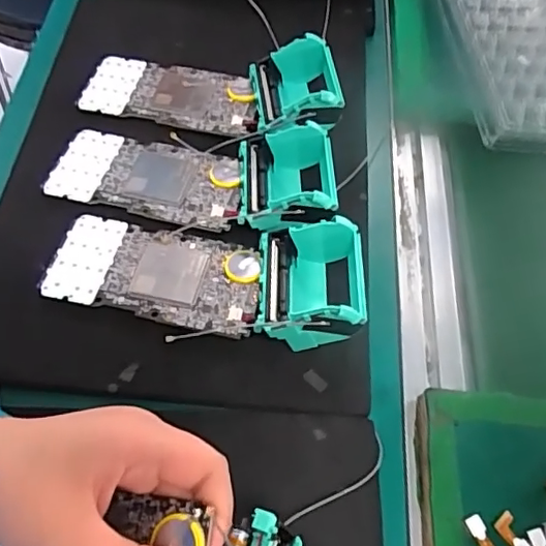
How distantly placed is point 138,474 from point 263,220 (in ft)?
0.603

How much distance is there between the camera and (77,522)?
8.68 inches

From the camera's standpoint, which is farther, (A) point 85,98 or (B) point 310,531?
(A) point 85,98

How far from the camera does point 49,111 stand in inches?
17.62

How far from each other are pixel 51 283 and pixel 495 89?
1.222 ft

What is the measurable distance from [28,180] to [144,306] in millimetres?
134

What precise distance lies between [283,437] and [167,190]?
7.17 inches

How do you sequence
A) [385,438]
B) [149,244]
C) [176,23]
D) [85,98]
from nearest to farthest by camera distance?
[385,438]
[149,244]
[85,98]
[176,23]

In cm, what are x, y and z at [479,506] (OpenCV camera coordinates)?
(10.8, 12.2, 30.2)

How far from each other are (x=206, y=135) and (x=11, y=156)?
0.146m

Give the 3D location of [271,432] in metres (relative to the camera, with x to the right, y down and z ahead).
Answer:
(-0.001, 0.090, 0.324)

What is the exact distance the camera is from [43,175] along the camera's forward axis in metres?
0.394

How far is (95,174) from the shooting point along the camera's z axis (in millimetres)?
401

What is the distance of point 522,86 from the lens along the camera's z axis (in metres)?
0.470

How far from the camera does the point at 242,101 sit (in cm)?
44.4

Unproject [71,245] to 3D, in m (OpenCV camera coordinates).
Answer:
(-0.129, -0.018, 0.371)

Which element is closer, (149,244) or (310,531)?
(310,531)

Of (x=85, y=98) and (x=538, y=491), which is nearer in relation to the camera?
(x=538, y=491)

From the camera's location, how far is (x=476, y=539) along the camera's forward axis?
0.963 feet

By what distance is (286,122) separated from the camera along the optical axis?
40.6 cm

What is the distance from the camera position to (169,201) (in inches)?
15.29

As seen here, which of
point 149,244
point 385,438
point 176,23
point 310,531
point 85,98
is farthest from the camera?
point 176,23

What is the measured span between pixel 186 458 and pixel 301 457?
0.099 meters
